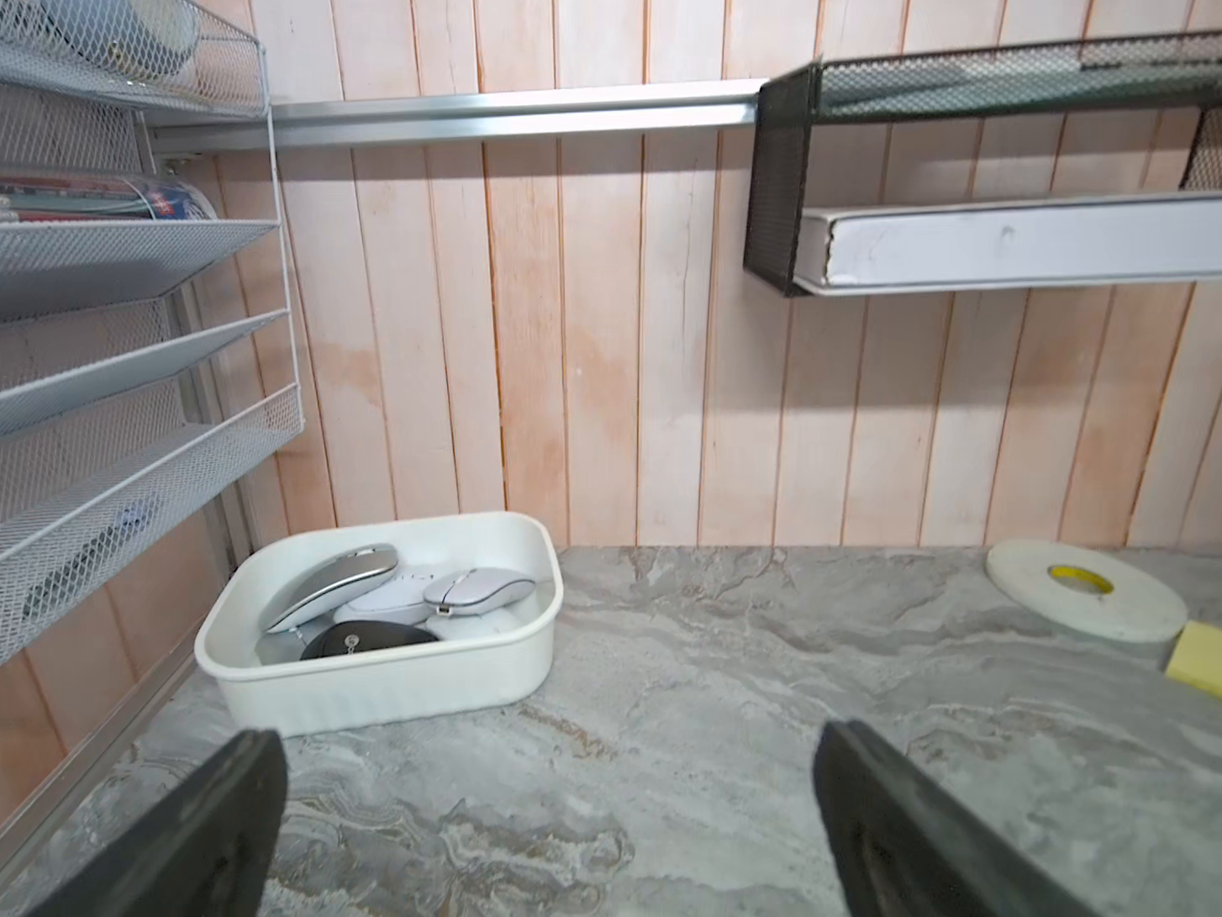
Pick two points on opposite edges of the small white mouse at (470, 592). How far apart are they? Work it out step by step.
Real size ≈ 8.4 cm
Endpoints: (428, 604), (530, 577)
Size in the image = √((530 - 428)² + (604 - 577)²) = 106 px
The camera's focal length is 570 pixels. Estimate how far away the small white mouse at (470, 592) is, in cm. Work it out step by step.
Depth = focal length · real size / size in the image = 570 · 8.4 / 106 = 45.2 cm
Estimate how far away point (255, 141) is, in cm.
46.9
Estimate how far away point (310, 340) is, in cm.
55.9
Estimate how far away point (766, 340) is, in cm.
53.1
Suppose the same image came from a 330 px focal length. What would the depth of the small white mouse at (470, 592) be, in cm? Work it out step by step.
Depth = focal length · real size / size in the image = 330 · 8.4 / 106 = 26.2 cm
